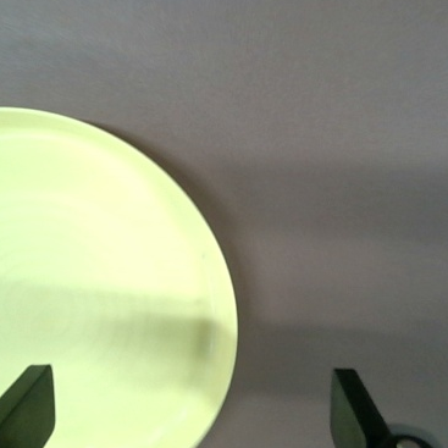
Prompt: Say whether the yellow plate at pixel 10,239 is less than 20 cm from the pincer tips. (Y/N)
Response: Y

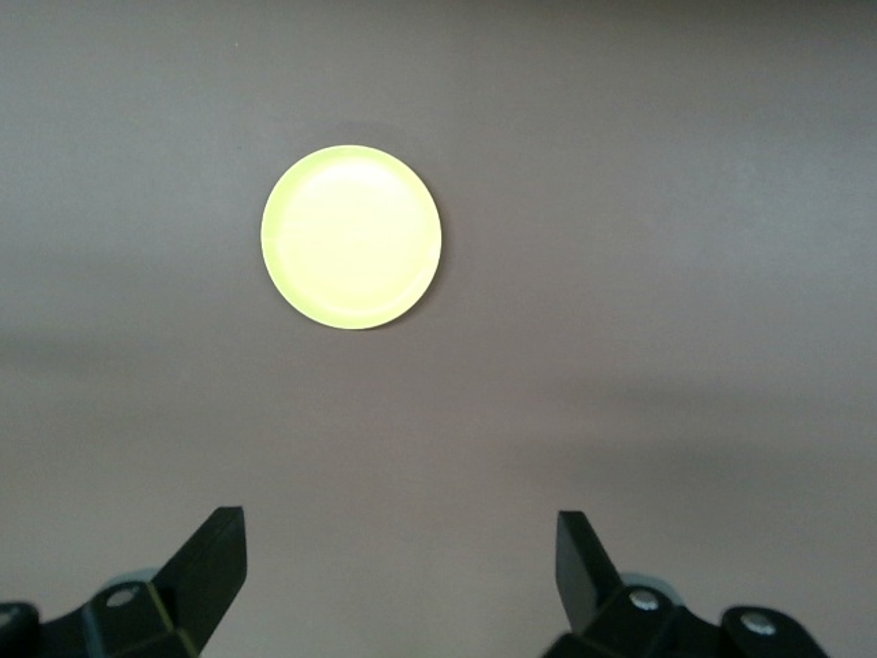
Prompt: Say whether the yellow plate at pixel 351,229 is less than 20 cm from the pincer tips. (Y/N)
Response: N

